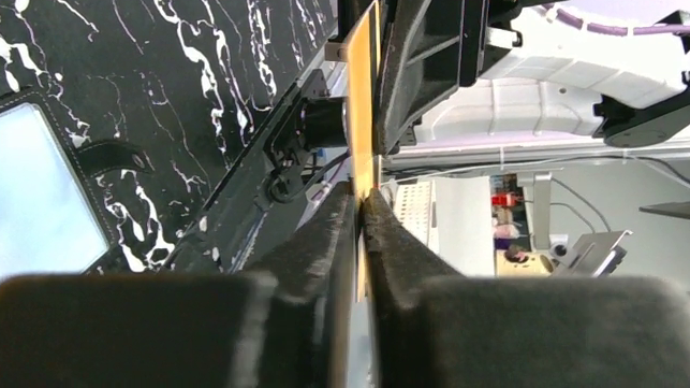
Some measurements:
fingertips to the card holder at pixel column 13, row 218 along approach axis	2.7 centimeters
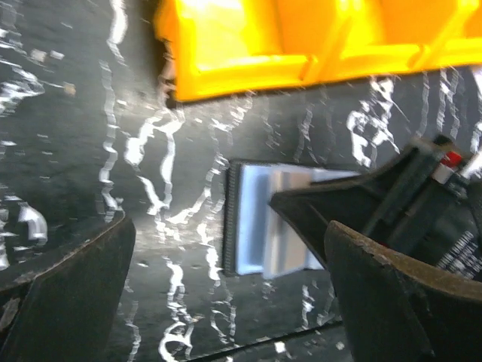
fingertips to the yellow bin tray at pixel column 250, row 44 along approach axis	18.8 centimeters
